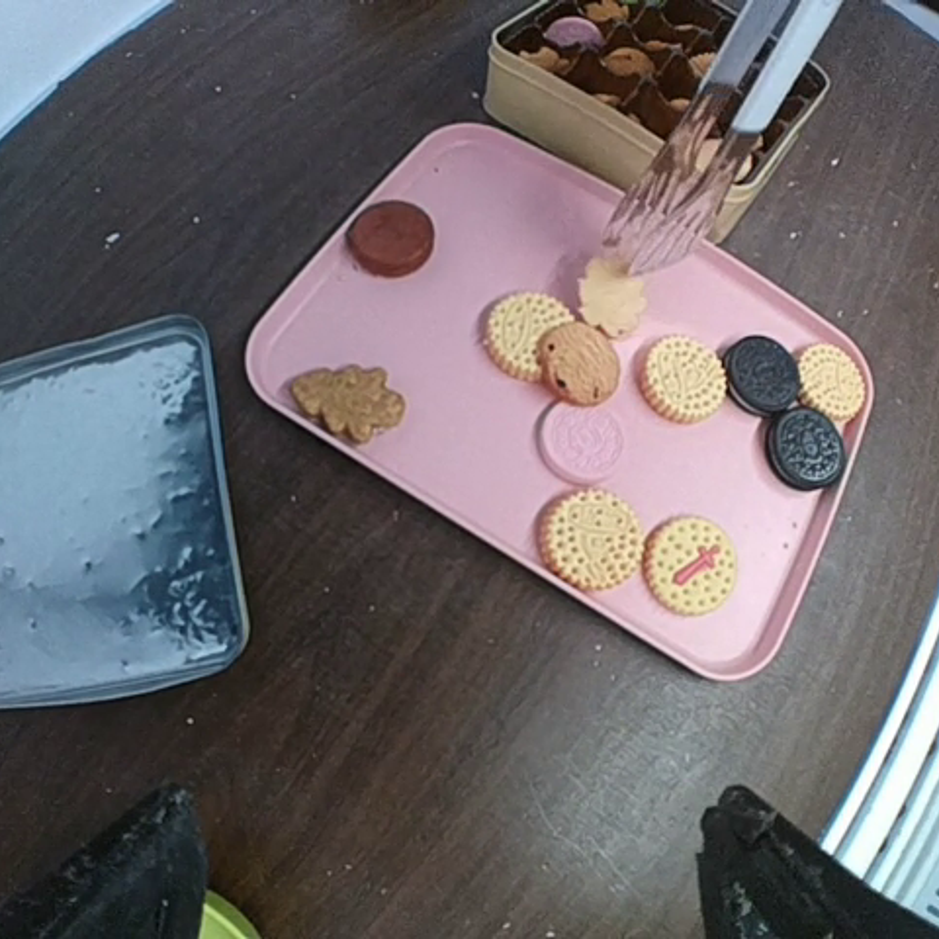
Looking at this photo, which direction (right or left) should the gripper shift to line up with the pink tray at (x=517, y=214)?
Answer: right
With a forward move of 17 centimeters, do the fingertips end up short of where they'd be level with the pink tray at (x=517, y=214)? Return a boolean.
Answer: true
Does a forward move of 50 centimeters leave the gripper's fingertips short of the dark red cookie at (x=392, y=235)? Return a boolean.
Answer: false
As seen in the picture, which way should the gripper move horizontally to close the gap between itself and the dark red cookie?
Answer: left
